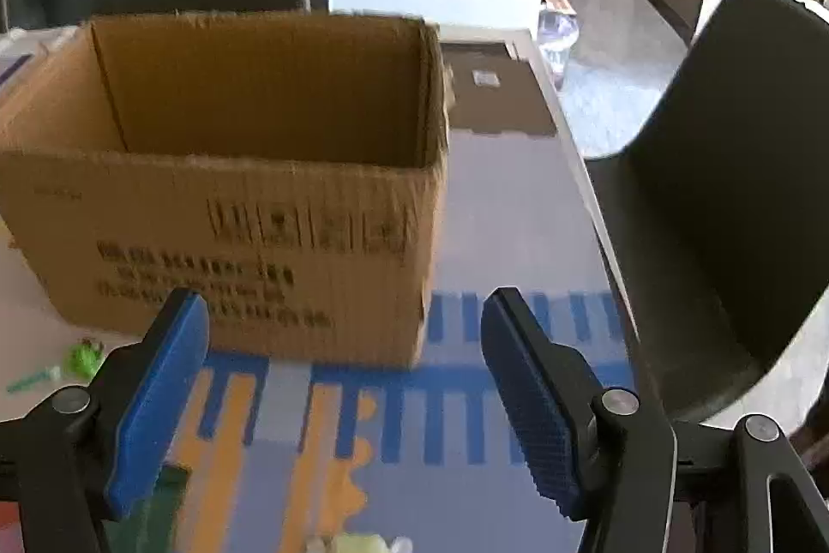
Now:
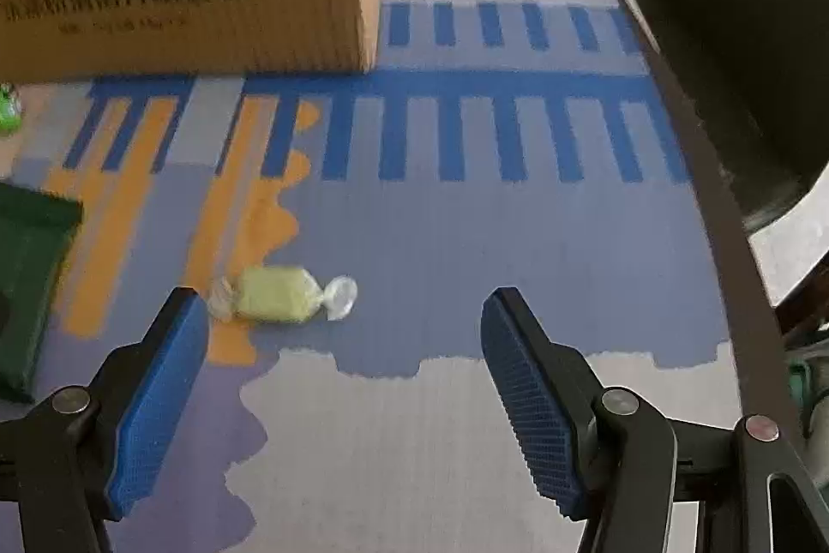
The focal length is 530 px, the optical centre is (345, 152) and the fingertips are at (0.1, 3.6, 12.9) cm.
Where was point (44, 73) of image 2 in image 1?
[124, 327]
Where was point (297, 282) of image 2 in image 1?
[373, 544]
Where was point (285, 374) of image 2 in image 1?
out of view
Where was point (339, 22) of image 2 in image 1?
[400, 346]
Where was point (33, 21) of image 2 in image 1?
[126, 300]
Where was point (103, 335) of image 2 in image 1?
out of view
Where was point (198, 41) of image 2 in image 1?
[278, 340]
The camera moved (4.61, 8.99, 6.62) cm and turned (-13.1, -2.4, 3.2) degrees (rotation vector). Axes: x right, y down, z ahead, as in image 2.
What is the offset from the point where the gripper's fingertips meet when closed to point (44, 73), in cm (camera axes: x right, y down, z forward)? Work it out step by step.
In image 1: (124, 327)
Lens distortion: too large to triangulate
Depth ≈ 25.3 cm
Right of the camera ≈ -16.4 cm
Down from the camera ≈ -4.3 cm
Offset = (right, down, depth) − fingertips = (-16.4, -4.3, 25.3) − (0.1, 3.6, 12.9) = (-16.5, -7.9, 12.4) cm
If I closed now, would that point be between the fingertips? no
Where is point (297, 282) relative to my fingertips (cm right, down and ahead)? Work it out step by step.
In image 1: (373, 544)
Lens distortion: too large to triangulate
Depth ≈ 16.4 cm
Right of the camera = (x − centre x) × depth / focal length = (297 − 345) × 16.4 / 530 = -1.5 cm
Down from the camera = (y − centre y) × depth / focal length = (282 − 152) × 16.4 / 530 = 4.0 cm
Offset = (right, down, depth) − fingertips = (-1.5, 4.0, 16.4) − (0.1, 3.6, 12.9) = (-1.6, 0.4, 3.5) cm
If I closed now, would that point be between the fingertips? no
